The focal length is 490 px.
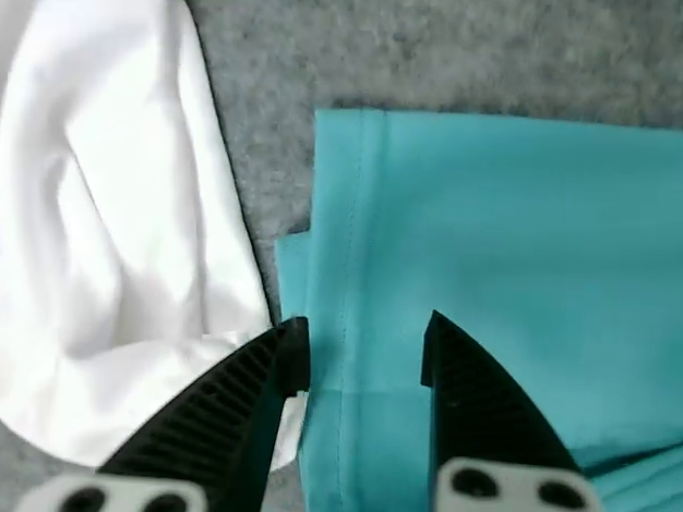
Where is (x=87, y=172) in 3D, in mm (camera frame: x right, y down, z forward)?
(-71, -23, 136)

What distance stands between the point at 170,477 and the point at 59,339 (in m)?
0.081

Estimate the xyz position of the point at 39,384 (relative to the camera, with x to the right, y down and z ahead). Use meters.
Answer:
(-0.090, 0.038, 0.146)

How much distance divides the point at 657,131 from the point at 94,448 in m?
0.189

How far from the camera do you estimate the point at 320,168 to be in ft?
0.456

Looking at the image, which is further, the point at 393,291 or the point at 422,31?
the point at 393,291

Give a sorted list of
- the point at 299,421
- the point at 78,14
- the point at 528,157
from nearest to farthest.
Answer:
1. the point at 78,14
2. the point at 528,157
3. the point at 299,421

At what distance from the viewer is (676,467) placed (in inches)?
6.82

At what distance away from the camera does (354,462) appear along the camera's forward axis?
179 mm

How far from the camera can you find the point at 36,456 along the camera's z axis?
0.574 ft

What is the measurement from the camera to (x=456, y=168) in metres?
0.143

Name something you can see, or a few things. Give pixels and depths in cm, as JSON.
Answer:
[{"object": "white shirt", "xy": [100, 214], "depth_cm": 14.0}, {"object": "hem", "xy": [350, 269], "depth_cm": 15.3}]

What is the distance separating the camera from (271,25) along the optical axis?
5.15 inches

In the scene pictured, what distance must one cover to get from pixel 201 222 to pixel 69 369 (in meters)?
0.056

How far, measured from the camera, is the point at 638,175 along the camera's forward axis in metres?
0.147

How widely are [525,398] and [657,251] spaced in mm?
89

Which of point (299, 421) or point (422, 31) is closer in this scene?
point (422, 31)

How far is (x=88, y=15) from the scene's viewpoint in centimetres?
11.9
